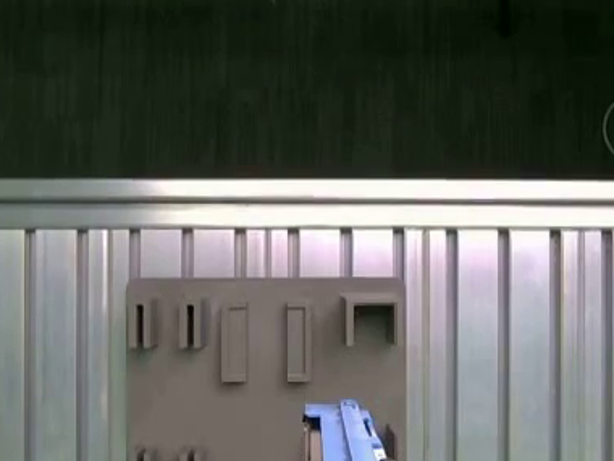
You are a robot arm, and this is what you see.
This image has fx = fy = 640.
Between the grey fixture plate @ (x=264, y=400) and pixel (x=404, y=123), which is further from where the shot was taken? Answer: pixel (x=404, y=123)
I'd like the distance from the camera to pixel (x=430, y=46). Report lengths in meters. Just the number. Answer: 1.346
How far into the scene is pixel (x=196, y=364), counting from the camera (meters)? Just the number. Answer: 0.464
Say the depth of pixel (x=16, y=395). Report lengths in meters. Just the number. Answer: 0.473
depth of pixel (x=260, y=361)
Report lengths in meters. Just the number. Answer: 0.464
